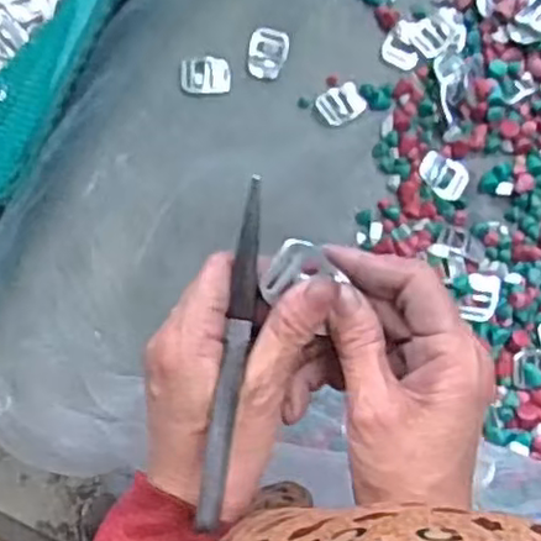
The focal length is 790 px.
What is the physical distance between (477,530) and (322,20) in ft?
1.841

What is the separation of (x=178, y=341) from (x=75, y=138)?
0.351 meters

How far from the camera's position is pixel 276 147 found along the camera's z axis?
0.640m

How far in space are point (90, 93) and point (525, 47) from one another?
1.128 feet

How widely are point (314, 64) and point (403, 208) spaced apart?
0.451 feet

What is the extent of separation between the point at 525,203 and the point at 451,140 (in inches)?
3.03

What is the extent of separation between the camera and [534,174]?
0.655 m

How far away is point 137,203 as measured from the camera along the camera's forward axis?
0.607m

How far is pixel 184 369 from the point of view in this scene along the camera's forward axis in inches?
11.76

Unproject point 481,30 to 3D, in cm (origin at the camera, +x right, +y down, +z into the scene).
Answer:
(16.7, -18.8, 67.6)

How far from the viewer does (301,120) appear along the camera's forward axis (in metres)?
0.656

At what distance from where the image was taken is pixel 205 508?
265mm

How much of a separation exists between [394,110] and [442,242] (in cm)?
11.5

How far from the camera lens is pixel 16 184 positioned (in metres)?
0.580

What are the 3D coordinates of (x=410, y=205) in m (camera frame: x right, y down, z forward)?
(0.109, -0.049, 0.641)

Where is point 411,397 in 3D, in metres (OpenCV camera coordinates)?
(0.054, 0.049, 0.304)

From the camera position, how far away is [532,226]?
0.646m

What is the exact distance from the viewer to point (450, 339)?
0.999ft
